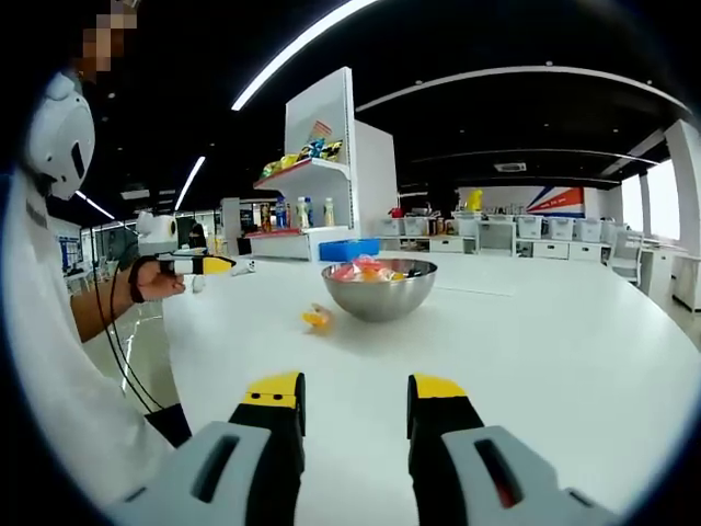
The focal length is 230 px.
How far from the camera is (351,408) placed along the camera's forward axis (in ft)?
0.615

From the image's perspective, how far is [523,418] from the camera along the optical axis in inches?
5.17

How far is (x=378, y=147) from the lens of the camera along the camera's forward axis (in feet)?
11.043

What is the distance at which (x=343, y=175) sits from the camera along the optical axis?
4.253 feet

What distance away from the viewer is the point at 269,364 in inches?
10.33

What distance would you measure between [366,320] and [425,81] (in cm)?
291.7

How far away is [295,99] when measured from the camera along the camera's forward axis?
1541 mm

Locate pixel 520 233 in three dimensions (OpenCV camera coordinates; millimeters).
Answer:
(1582, -299, 1882)

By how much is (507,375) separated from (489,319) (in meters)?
0.164

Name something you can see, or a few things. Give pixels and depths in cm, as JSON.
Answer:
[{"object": "display shelf", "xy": [318, 180], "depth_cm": 137.6}]

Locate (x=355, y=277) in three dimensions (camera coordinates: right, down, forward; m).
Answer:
(-0.009, 0.022, 0.366)

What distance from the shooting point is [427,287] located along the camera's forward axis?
0.341 m

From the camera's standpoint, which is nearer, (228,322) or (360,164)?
(228,322)

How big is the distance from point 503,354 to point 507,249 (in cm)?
220.9

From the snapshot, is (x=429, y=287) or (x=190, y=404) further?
(x=429, y=287)

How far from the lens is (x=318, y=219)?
1.474 meters

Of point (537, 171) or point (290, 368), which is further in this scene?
point (537, 171)

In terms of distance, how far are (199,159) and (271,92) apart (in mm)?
2386
